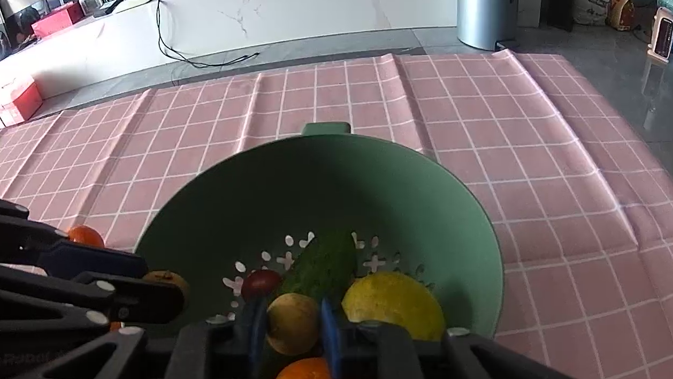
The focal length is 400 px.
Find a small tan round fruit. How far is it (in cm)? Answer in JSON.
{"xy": [293, 313], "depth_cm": 12.7}
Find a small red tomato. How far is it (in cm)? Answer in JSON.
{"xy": [261, 282], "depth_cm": 25.4}
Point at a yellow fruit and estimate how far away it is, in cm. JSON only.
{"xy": [385, 296], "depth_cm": 19.0}
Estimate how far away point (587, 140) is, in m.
0.32
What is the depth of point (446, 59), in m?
0.47
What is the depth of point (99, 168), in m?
0.42
